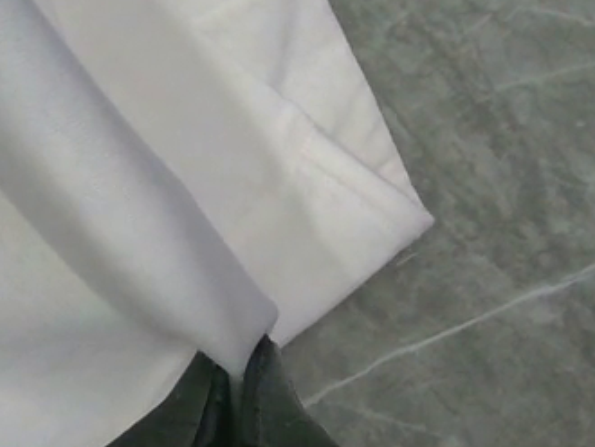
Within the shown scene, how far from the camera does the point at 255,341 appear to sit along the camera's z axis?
0.142 m

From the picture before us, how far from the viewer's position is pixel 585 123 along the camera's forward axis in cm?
27.2

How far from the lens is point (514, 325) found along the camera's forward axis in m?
0.269

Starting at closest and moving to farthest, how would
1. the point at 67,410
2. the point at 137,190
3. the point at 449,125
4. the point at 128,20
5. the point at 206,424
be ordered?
1. the point at 206,424
2. the point at 137,190
3. the point at 67,410
4. the point at 128,20
5. the point at 449,125

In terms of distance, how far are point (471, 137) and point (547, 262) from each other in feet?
0.186

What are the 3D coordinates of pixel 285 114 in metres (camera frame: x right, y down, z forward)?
(-0.004, -0.034, 0.224)

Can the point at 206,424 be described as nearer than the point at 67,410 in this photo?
Yes

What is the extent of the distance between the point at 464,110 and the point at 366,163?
0.049 m

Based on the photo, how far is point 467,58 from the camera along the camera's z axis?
0.845ft

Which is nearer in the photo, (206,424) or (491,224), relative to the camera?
(206,424)

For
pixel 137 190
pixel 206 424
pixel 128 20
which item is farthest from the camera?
pixel 128 20

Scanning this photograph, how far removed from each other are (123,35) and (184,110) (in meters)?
0.028

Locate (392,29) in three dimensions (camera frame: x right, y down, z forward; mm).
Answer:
(32, -66, 249)

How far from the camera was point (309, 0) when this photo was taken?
0.236 m

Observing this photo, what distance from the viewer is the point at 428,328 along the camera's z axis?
25.9 cm

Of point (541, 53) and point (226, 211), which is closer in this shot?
point (226, 211)

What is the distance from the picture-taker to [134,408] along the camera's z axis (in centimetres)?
18.3

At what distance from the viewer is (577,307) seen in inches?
10.86

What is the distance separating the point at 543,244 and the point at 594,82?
2.49 inches

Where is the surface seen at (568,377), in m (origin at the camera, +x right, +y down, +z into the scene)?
(0.105, 0.060, 0.277)

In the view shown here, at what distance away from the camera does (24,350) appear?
0.589 feet

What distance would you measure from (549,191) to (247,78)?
0.406 feet

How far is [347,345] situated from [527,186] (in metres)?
0.090
